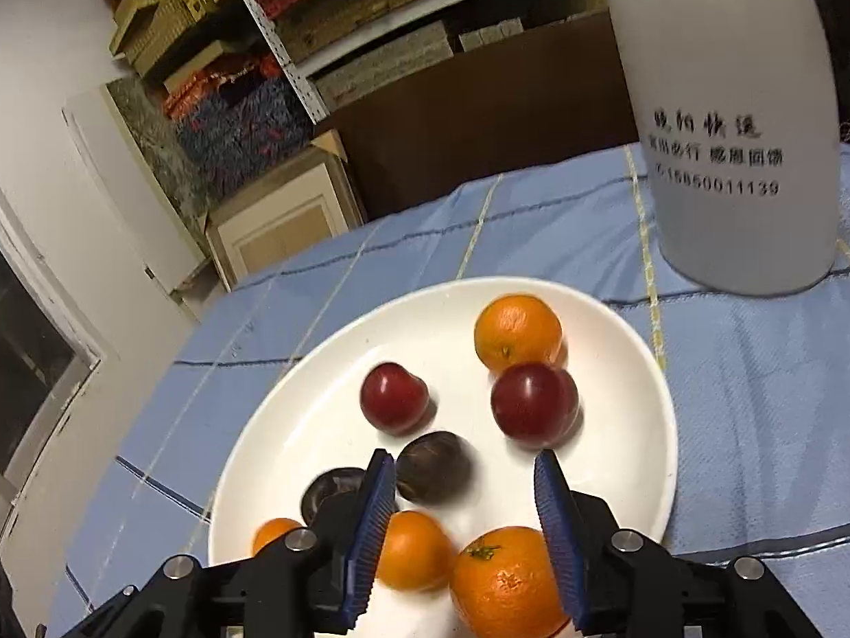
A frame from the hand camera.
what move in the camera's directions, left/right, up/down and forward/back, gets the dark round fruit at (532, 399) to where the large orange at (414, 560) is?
4.8 centimetres to the left, then 6.2 centimetres down, then 2.5 centimetres back
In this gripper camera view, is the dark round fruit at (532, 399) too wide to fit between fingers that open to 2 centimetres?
yes
